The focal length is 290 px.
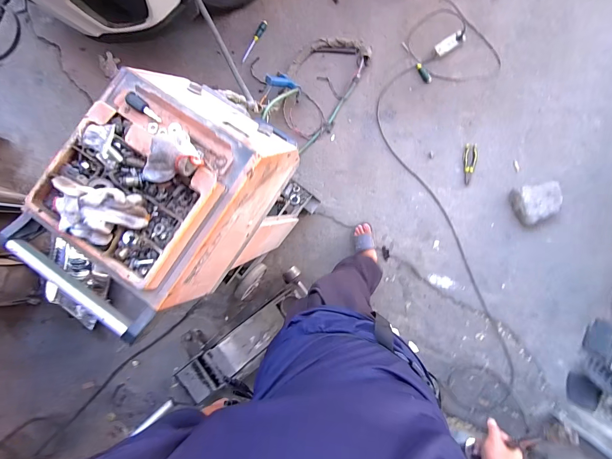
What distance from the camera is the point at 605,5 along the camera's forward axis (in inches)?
57.73

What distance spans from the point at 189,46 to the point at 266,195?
3.838 feet

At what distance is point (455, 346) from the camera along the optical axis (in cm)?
135.6

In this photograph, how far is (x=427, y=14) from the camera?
1.49 m

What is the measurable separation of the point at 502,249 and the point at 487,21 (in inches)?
46.22

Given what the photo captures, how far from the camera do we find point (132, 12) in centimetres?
115.9

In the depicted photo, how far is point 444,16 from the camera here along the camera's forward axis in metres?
1.46

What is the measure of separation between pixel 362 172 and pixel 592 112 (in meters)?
1.14

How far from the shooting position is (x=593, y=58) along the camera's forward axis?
144.6 centimetres

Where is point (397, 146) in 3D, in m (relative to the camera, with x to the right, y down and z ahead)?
(0.463, -0.415, 1.463)

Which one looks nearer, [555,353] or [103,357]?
[555,353]

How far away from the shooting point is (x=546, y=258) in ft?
4.48

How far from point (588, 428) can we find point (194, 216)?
5.500 feet

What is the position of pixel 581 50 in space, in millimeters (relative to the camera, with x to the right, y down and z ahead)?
(1384, -895, 1457)

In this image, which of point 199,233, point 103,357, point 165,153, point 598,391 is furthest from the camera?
point 103,357

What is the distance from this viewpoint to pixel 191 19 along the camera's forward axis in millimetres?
1311

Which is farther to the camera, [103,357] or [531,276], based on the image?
[103,357]

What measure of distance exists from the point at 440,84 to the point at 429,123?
0.657ft

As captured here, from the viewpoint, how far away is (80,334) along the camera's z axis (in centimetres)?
149.4

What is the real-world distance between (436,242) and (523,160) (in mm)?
588

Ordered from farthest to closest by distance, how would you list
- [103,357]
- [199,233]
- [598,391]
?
[103,357]
[598,391]
[199,233]

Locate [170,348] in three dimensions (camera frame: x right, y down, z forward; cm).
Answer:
(-70.8, 62.2, 151.3)
